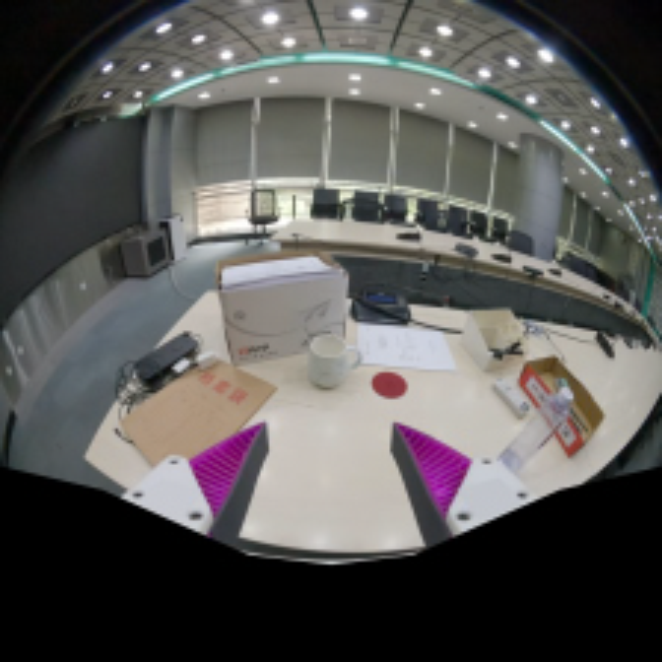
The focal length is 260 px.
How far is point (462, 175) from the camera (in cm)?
456.0
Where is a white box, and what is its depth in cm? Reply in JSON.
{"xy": [282, 299], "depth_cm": 59.1}
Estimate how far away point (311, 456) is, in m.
0.448
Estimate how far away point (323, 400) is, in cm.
57.2
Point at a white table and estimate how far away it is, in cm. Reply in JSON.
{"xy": [326, 474], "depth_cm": 41.7}
